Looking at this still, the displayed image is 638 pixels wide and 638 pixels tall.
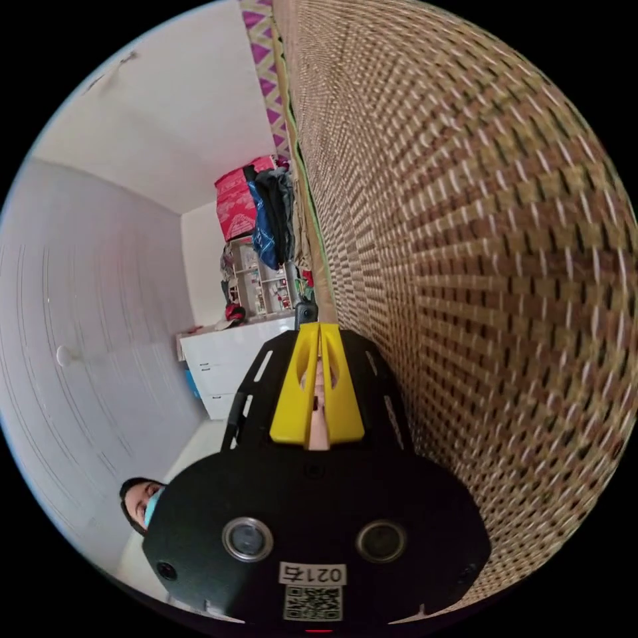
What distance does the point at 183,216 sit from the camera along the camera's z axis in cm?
259.4

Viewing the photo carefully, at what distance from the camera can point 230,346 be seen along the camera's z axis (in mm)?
2472

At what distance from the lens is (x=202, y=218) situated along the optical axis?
2643mm

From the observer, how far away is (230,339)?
8.023 feet

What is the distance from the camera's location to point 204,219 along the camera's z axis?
265.2cm
